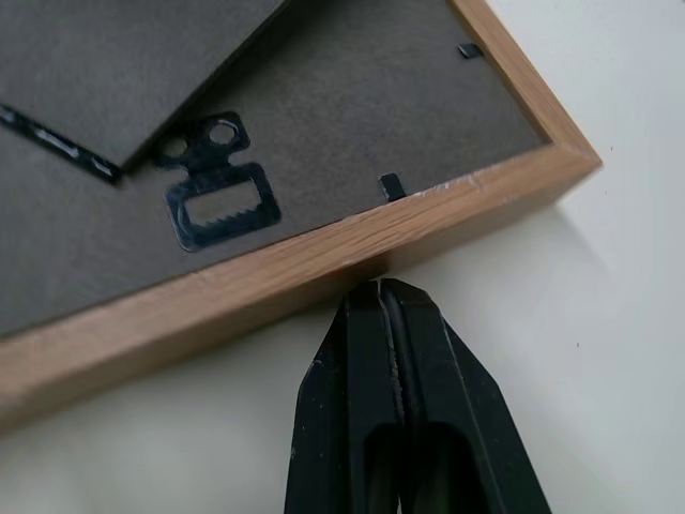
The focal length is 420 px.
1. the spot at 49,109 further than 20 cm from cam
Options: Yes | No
No
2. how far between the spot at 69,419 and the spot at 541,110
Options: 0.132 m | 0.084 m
0.132 m
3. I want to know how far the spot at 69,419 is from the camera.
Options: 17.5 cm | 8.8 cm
8.8 cm
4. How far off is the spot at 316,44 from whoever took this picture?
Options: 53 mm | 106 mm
106 mm
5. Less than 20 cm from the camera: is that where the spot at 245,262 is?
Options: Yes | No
Yes
